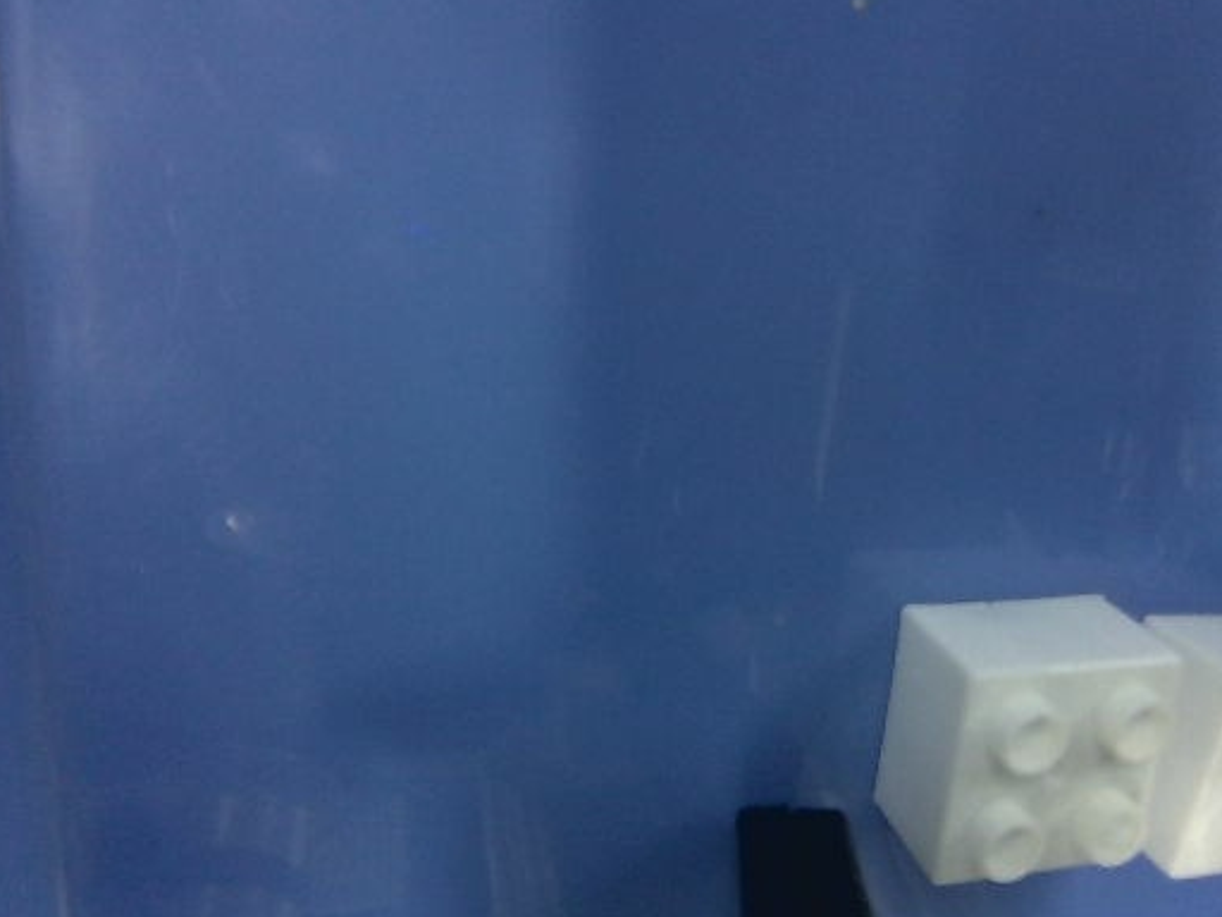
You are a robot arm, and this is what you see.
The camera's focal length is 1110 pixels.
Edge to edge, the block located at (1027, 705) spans 0.037 m.
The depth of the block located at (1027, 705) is 0.139 m.
